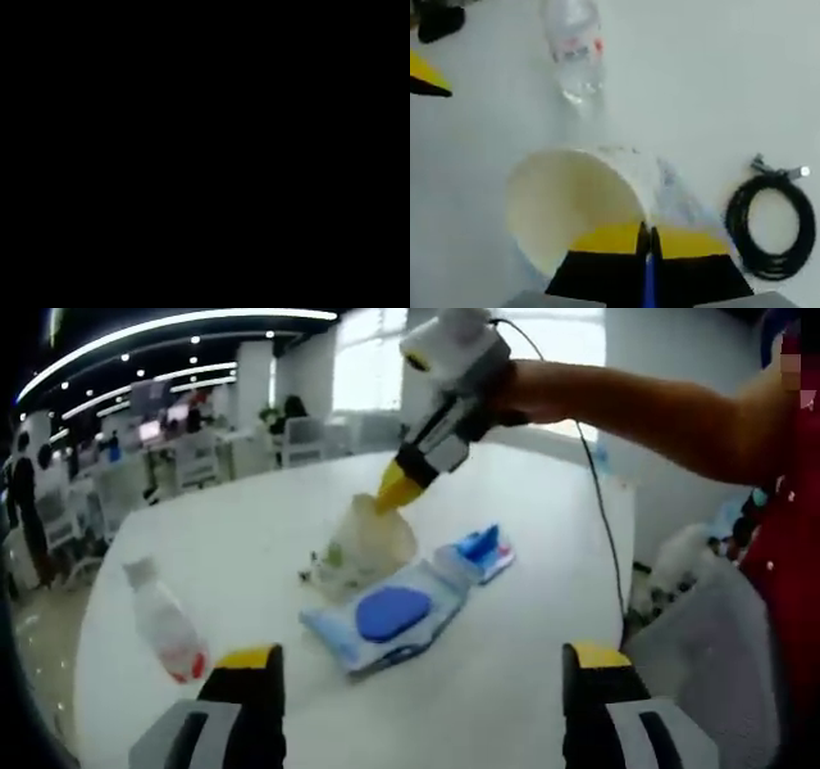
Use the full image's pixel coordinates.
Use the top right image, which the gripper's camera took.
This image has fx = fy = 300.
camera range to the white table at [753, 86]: 35 centimeters
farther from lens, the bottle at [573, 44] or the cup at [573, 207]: the bottle
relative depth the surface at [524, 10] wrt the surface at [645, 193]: 32 centimeters
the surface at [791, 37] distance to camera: 39 centimeters
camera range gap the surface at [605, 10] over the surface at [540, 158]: 30 centimeters
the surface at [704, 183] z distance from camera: 30 centimeters
